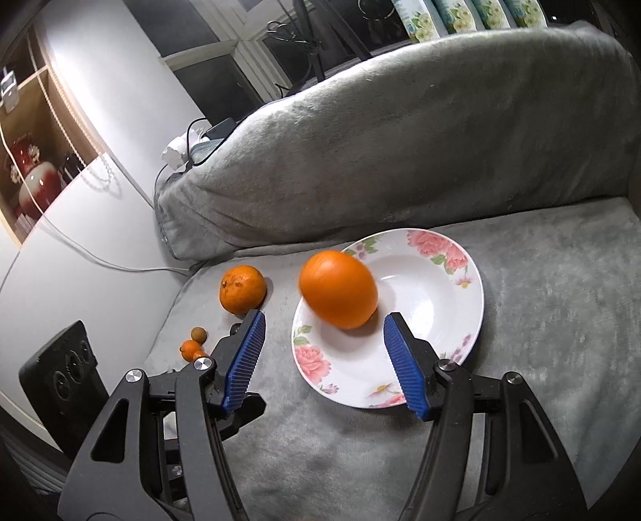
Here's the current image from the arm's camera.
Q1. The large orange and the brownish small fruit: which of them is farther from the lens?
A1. The brownish small fruit

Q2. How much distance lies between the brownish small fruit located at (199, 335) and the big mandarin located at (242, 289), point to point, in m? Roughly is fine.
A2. 0.13 m

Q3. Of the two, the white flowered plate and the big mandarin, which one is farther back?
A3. The big mandarin

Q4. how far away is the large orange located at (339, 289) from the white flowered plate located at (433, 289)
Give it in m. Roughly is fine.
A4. 0.09 m

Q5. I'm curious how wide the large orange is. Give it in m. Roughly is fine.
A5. 0.07 m

